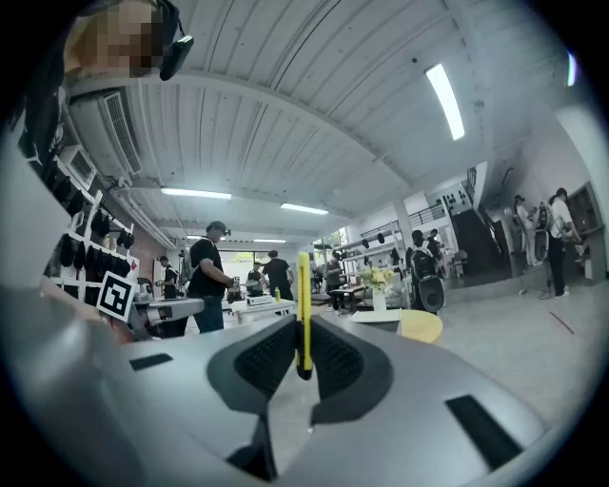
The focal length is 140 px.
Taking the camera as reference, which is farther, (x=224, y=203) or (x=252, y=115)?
(x=224, y=203)

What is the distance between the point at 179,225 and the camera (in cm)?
339.0

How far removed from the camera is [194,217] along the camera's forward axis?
137.37 inches

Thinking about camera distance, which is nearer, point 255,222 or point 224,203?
point 224,203

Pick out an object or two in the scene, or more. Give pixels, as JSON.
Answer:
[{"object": "yellow utility knife", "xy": [303, 303]}]

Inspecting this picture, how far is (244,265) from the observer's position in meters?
5.358

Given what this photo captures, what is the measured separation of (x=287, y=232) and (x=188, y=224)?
329.6cm

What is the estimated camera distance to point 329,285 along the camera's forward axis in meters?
3.693

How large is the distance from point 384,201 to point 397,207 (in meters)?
0.436

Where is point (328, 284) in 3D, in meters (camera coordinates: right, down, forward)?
(0.584, 1.108, 3.675)

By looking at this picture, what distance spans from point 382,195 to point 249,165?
3.463 meters

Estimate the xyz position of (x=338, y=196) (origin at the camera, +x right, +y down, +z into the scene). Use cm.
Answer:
(82.8, -123.5, 359.9)

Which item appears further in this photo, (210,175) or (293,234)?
(293,234)

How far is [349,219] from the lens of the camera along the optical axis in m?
4.707

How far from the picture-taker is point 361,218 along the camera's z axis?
4.412 metres

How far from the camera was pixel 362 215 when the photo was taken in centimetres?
435.0

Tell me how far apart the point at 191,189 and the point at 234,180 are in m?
0.841

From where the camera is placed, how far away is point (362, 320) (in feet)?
2.172
